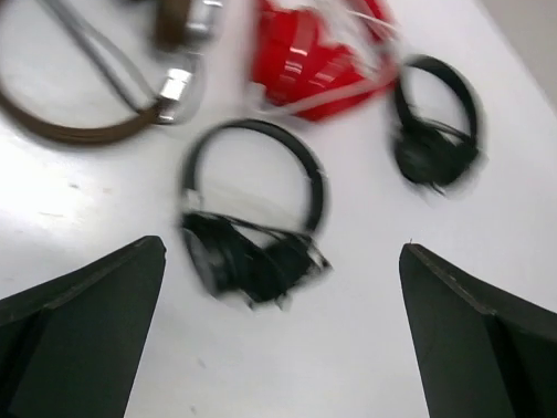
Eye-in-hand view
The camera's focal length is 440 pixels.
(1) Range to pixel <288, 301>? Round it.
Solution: 45 centimeters.
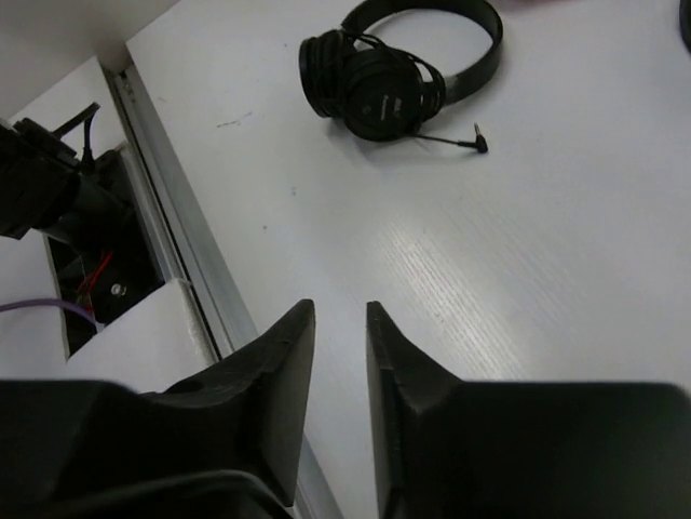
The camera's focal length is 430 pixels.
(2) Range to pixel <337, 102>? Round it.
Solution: 33 centimeters.
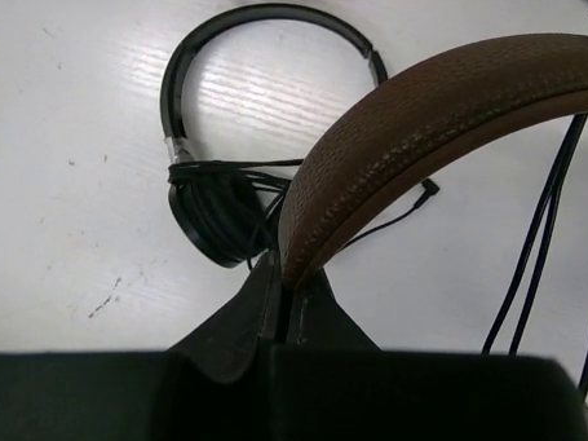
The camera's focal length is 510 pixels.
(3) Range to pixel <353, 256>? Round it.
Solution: 36 centimeters.
